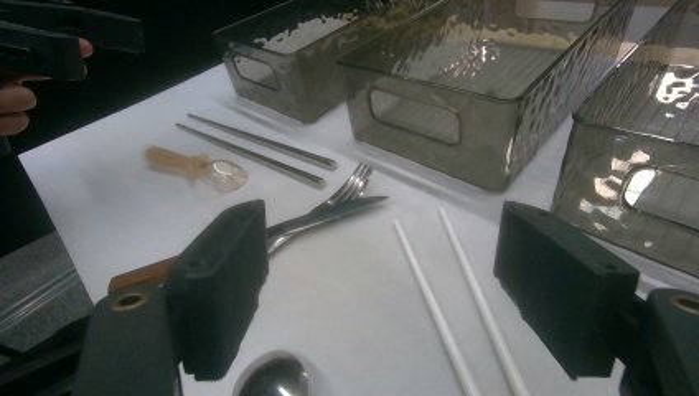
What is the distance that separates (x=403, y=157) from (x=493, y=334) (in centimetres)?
16.3

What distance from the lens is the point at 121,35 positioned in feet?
0.896

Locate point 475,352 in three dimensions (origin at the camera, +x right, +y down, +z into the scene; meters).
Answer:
(0.065, 0.079, 0.184)

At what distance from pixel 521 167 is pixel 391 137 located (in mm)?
104

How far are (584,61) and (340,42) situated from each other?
21.5cm

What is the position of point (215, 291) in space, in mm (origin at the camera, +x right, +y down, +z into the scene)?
(-25, 17, 66)

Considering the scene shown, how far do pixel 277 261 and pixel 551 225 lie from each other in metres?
0.195

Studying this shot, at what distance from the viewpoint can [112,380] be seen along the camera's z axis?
0.046 m

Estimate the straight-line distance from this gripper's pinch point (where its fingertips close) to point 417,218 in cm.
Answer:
15.1

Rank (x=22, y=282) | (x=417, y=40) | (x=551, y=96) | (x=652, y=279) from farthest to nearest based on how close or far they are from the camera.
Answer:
(x=22, y=282) → (x=417, y=40) → (x=551, y=96) → (x=652, y=279)

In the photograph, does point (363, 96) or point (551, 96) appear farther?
point (363, 96)

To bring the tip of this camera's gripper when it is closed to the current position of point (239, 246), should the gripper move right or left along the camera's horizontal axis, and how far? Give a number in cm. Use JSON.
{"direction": "left", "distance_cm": 3.3}

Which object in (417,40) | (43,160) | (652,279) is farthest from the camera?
(43,160)

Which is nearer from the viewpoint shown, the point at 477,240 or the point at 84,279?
the point at 477,240

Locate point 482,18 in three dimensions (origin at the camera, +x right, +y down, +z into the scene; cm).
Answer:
(16.2, -21.7, 43.2)

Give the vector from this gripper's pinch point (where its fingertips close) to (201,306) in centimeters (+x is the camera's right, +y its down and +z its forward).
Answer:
(-3.6, 1.3, -4.7)

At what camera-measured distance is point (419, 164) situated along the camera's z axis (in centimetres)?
29.8

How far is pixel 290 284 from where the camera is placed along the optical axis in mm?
233

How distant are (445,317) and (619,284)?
0.473 ft

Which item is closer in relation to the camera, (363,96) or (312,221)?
(312,221)

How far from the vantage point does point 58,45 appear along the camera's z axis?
0.632ft

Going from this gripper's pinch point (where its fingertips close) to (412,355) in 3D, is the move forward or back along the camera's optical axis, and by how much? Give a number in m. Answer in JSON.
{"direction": "forward", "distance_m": 0.075}

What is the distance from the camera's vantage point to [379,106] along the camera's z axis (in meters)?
0.300

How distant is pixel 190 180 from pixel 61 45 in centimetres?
15.9

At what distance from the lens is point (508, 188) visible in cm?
26.4

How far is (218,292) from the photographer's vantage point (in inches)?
2.62

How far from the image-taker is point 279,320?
21.5 cm
